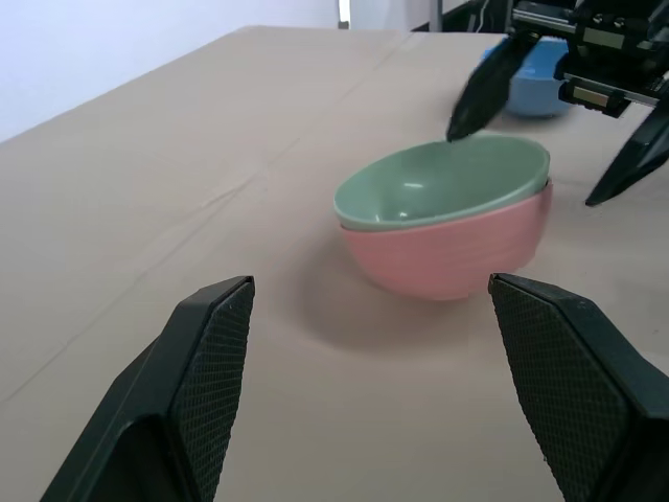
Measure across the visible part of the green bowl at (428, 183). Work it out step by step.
True span ≈ 12.4 cm
Edges: (335, 199), (548, 164)
Span in the image = sqrt((548 - 335)^2 + (199 - 164)^2) = 216 px
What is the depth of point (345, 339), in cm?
25.3
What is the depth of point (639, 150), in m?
0.197
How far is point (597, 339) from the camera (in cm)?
6.7
